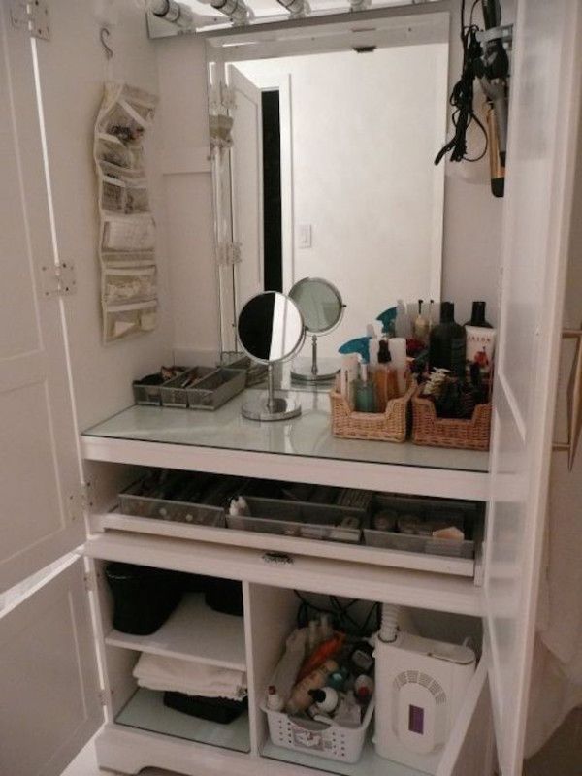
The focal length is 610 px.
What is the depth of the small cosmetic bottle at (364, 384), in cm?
136.5
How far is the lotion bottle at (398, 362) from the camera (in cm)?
139.7
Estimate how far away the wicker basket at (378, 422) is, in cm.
133.7
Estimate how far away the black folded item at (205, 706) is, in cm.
163.8
